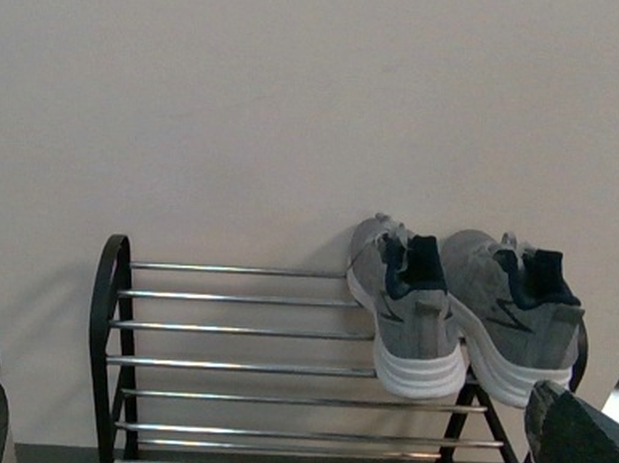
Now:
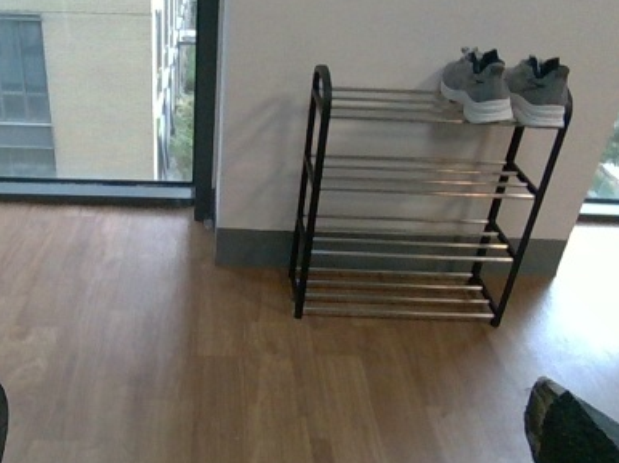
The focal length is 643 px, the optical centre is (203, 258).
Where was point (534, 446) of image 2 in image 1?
on the gripper
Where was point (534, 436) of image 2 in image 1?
on the gripper
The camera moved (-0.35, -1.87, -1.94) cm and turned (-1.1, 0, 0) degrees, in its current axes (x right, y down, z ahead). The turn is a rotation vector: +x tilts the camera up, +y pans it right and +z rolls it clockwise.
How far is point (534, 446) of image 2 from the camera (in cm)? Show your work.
Match in image 1: it moves with the camera, so can't triangulate
Depth by eye ≈ 9.8 cm
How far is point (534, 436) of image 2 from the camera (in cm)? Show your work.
Match in image 1: it moves with the camera, so can't triangulate
Depth by eye ≈ 9.7 cm
